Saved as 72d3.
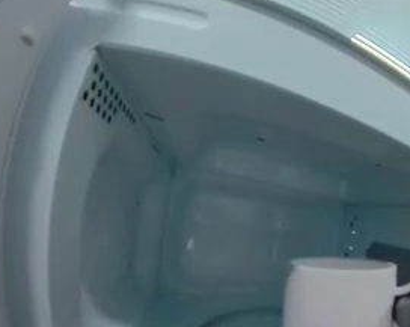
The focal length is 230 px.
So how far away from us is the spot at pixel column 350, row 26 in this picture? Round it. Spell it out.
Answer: twenty-one inches
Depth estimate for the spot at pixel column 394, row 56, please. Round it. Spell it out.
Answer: twenty-one inches
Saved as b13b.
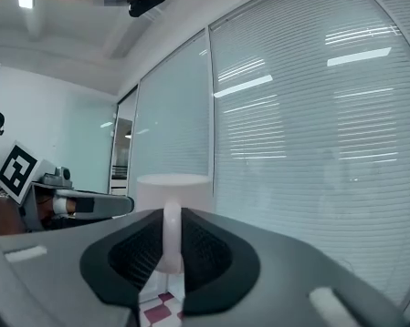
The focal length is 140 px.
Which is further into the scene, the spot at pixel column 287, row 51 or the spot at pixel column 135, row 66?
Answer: the spot at pixel column 135, row 66
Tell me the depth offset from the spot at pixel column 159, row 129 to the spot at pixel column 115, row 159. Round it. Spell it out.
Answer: forty-four inches
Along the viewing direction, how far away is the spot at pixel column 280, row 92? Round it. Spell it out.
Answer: twenty-four inches
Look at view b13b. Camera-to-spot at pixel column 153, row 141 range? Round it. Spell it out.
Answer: fifty inches
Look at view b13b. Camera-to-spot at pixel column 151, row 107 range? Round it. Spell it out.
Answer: fifty-four inches
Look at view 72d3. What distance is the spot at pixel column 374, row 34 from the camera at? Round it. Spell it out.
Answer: twenty-one inches
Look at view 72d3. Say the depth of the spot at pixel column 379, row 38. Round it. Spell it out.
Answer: twenty-one inches
